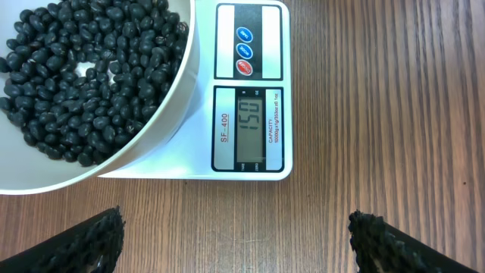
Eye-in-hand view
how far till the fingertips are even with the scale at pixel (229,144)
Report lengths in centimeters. 9.8 cm
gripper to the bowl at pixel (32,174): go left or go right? left
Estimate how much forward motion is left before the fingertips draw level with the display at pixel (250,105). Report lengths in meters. 0.116 m
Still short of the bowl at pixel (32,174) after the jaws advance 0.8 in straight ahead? yes
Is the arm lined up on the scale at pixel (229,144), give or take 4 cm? yes
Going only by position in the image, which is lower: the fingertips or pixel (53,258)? pixel (53,258)
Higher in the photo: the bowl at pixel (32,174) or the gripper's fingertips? the bowl at pixel (32,174)
